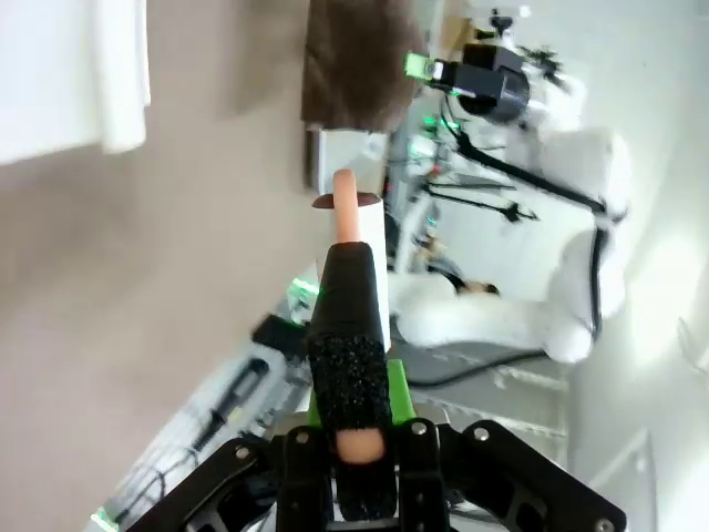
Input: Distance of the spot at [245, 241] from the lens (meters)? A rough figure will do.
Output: 0.49m
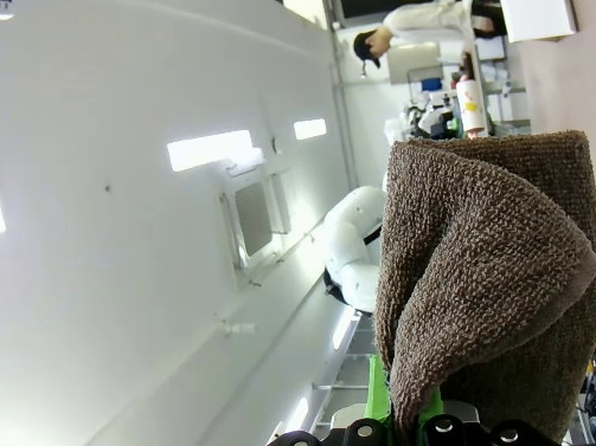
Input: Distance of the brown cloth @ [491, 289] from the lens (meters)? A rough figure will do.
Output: 0.10m
